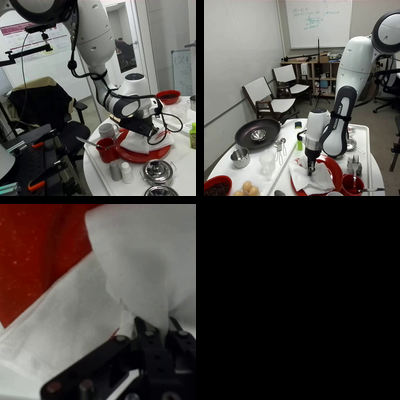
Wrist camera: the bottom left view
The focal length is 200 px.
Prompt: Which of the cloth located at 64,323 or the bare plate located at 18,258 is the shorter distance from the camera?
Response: the bare plate

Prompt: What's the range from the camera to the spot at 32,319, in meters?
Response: 0.174 meters

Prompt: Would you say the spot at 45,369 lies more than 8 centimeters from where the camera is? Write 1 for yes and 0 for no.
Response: 1

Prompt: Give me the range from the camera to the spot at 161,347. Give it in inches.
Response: 4.3 inches

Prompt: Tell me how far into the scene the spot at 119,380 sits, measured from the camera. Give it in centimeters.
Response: 11.9 centimeters

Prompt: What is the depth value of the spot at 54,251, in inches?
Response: 5.9 inches

